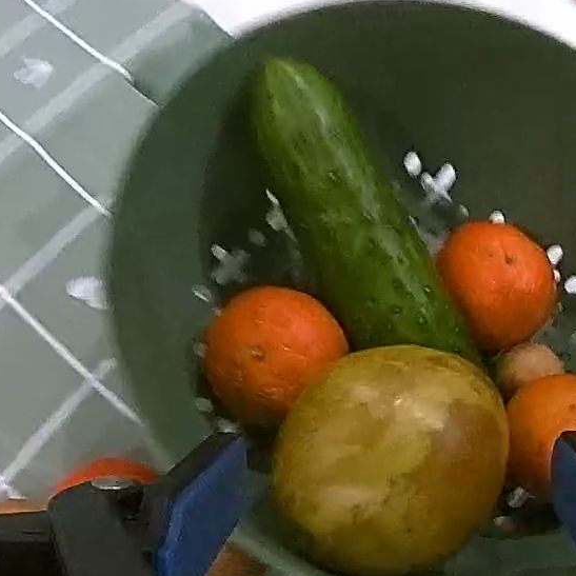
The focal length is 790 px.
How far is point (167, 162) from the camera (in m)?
0.23
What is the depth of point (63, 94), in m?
0.30
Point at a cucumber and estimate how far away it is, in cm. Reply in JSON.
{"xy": [341, 223], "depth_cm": 24.2}
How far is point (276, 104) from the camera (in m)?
0.24
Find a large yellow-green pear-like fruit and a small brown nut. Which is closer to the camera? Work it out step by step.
Large yellow-green pear-like fruit: pixel (394, 465), depth: about 18.7 cm
Small brown nut: pixel (525, 368), depth: about 26.9 cm
Depths: 18.7 < 26.9
Closer to the camera: large yellow-green pear-like fruit
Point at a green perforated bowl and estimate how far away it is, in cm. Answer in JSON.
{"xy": [562, 107], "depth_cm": 27.6}
